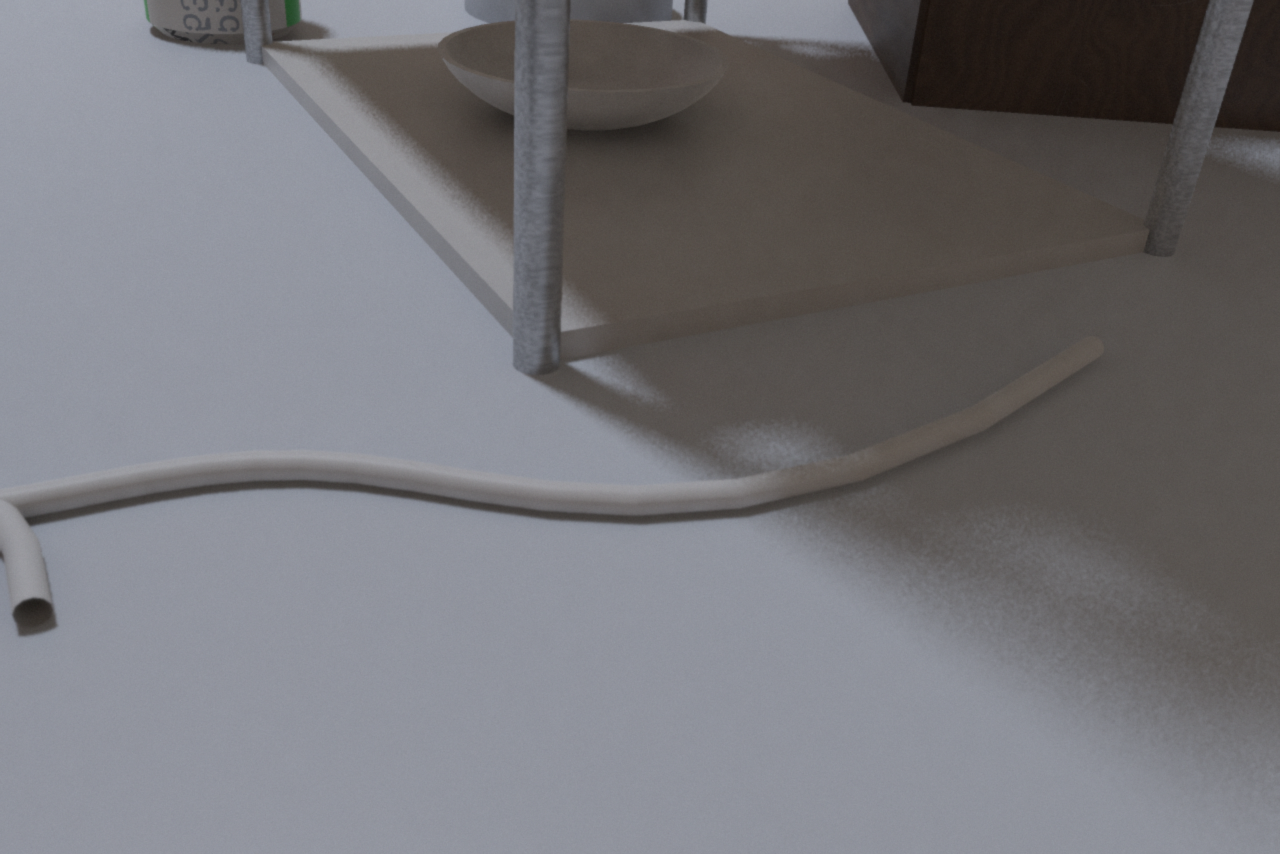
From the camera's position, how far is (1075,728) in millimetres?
200

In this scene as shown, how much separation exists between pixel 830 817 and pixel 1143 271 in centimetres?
26.2

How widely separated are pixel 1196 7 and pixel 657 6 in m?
0.262

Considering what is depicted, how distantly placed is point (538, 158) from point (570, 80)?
237 mm

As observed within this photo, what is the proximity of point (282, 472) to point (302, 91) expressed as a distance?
273mm

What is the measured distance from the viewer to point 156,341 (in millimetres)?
298

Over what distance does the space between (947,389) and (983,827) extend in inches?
5.61

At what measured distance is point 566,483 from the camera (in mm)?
243

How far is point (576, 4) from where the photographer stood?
1.974 feet

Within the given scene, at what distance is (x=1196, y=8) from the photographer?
507 mm

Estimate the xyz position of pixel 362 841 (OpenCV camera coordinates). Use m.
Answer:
(-0.040, 0.060, 0.171)

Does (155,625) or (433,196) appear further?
(433,196)

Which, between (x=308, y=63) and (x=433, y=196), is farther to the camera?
(x=308, y=63)

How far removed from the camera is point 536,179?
269mm

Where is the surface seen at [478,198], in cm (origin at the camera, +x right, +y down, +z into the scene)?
(-5.1, -7.3, 37.6)

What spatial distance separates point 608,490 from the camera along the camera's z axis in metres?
0.242

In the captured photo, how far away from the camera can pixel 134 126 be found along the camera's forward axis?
17.37 inches

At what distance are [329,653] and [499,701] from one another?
0.032 m

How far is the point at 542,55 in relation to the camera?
0.255m

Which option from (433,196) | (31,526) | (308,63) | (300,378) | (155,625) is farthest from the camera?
(308,63)

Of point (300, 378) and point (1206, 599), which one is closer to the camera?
point (1206, 599)

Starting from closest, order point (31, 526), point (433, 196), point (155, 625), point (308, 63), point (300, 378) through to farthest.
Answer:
point (155, 625), point (31, 526), point (300, 378), point (433, 196), point (308, 63)

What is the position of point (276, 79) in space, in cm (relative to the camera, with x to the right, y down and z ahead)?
(-15.5, -14.9, 50.6)
